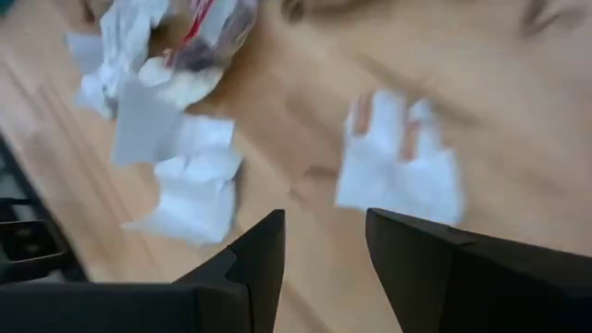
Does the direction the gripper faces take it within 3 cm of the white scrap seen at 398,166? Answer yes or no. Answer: no
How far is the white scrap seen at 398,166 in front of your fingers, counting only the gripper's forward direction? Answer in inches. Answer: 3.2
